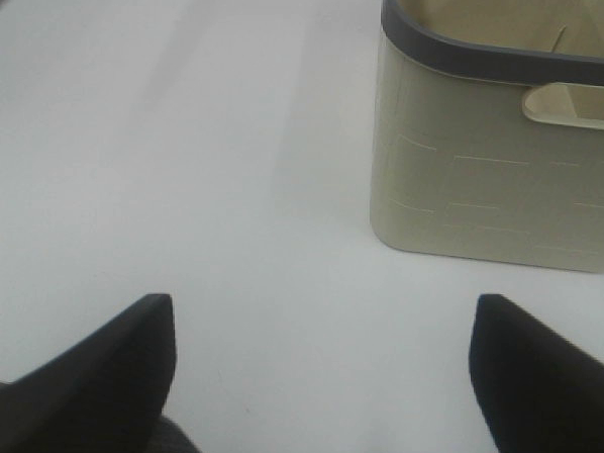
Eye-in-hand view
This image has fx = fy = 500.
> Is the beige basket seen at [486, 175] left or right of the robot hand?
right
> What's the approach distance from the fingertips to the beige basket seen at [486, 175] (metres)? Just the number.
0.211
